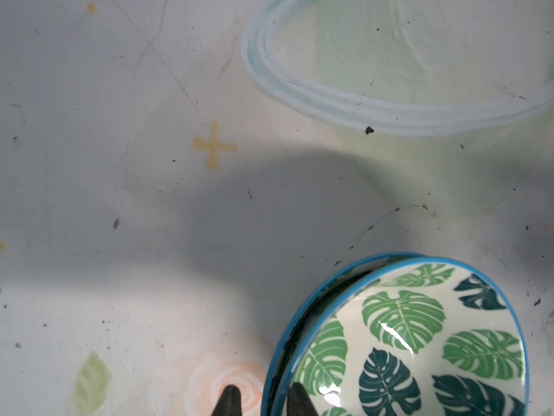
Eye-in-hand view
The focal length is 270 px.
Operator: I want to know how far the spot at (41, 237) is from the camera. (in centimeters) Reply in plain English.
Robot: The spot at (41, 237) lies at roughly 12.5 centimeters from the camera.
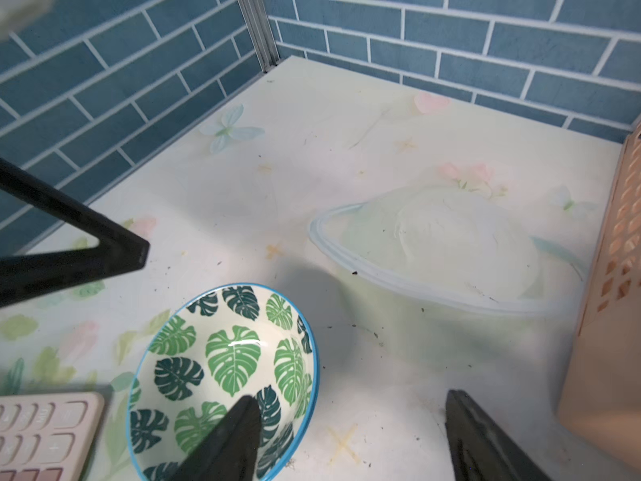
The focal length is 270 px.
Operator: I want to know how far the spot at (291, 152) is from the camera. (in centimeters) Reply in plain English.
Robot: The spot at (291, 152) lies at roughly 40.2 centimeters from the camera.
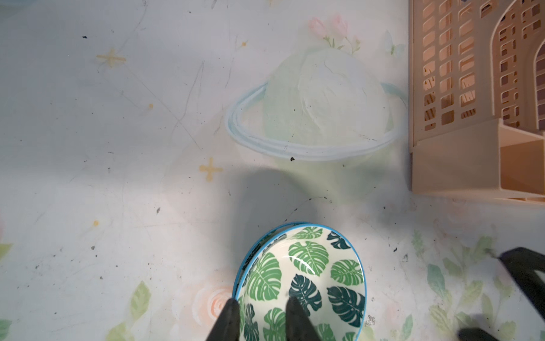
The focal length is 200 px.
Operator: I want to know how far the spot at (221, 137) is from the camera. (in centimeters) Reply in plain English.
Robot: The spot at (221, 137) lies at roughly 22.0 centimeters from the camera.
